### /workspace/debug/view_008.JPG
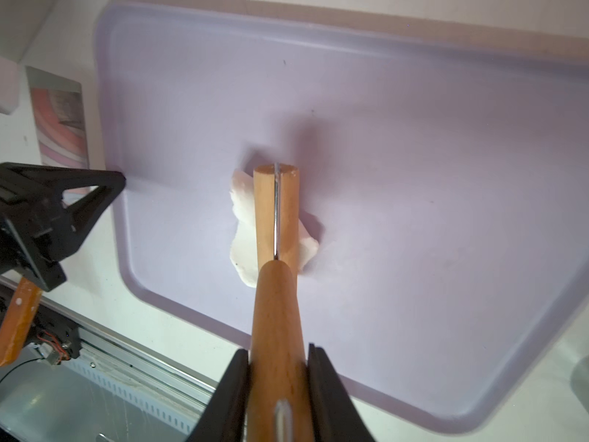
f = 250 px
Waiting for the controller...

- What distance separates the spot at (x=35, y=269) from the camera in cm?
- Approx. 16.4 centimetres.
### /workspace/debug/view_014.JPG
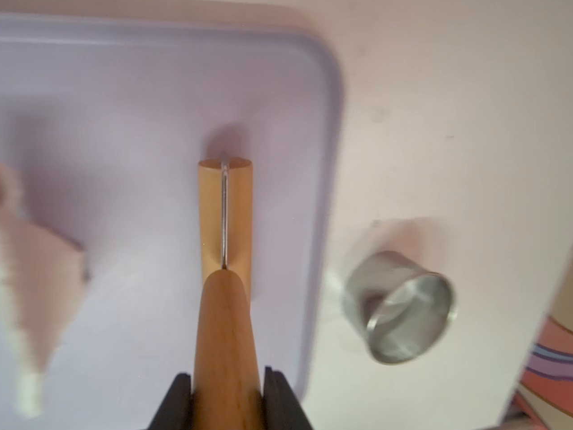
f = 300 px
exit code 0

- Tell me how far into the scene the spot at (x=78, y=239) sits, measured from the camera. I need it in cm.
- Approx. 15.2 centimetres.
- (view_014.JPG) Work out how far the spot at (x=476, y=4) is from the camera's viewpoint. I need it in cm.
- Approx. 20.3 centimetres.
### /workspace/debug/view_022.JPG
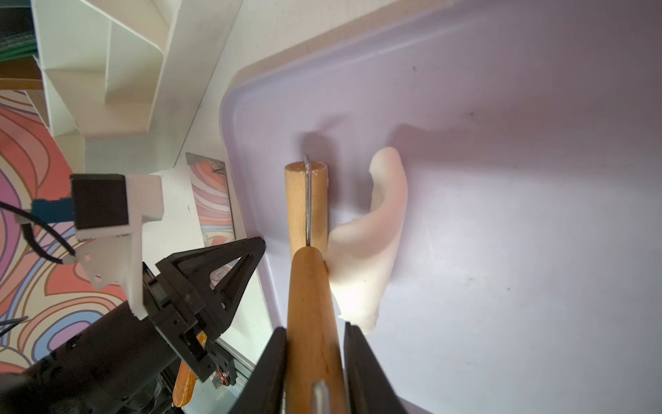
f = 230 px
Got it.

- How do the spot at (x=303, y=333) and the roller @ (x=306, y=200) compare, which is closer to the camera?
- The spot at (x=303, y=333).
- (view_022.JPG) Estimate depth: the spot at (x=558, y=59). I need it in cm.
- Approx. 9.2 centimetres.
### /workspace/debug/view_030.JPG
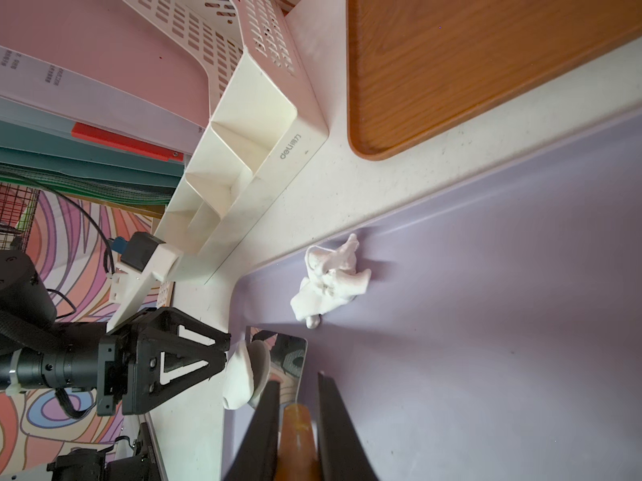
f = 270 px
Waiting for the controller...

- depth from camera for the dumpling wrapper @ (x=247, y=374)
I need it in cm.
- Approx. 23.7 centimetres.
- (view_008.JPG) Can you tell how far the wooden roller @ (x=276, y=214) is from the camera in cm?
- Approx. 15.7 centimetres.
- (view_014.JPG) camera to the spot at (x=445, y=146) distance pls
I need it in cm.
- Approx. 23.1 centimetres.
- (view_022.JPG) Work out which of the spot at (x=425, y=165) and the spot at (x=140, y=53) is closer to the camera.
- The spot at (x=425, y=165).
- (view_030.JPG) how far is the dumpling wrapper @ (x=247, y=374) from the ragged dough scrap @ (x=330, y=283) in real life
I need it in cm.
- Approx. 11.1 centimetres.
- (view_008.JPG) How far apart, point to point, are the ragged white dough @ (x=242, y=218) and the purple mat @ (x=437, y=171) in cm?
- Approx. 14.3 centimetres.
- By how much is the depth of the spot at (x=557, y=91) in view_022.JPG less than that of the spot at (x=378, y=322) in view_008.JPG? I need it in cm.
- 12.4 centimetres.
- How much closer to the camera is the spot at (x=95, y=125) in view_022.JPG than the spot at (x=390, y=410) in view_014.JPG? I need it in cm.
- 13.2 centimetres.
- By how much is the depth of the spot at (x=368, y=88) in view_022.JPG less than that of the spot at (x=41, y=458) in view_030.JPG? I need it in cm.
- 44.6 centimetres.
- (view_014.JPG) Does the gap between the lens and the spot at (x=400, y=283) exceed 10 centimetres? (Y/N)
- Y.
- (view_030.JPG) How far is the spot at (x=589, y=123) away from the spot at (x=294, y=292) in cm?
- Approx. 22.4 centimetres.
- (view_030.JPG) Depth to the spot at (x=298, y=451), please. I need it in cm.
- Approx. 6.8 centimetres.
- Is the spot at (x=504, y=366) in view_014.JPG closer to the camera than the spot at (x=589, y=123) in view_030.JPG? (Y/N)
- N.
